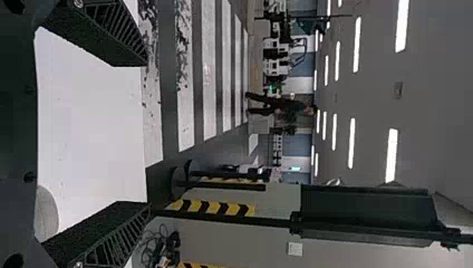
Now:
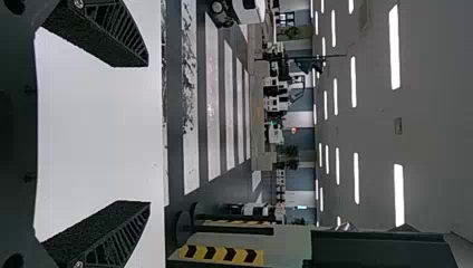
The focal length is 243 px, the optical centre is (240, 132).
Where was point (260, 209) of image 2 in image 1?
[255, 170]
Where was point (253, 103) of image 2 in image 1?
[252, 65]
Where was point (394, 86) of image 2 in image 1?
[398, 48]
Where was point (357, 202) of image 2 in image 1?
[350, 167]
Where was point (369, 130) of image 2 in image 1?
[369, 95]
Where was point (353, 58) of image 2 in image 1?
[358, 18]
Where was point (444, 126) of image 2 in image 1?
[444, 89]
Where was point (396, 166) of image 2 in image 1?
[391, 131]
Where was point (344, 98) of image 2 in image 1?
[345, 63]
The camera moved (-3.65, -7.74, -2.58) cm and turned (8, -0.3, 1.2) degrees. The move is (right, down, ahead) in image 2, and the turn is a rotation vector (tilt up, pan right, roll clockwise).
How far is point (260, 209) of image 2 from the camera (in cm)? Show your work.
Match in image 1: (255, 170)
Lens distortion: small
Corrected for the turn = (255, 170) rotated by (-8, 0.3, -1.2) degrees = (258, 205)
Shift in y = 205 - 209 = -4 px, too small to triangulate
Depth ≈ 387.4 cm
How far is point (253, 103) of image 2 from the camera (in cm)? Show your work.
Match in image 1: (252, 65)
Lens distortion: small
Corrected for the turn = (252, 65) rotated by (-8, 0.3, -1.2) degrees = (252, 100)
Shift in y = 100 - 103 = -3 px, too small to triangulate
Depth ≈ 702.9 cm
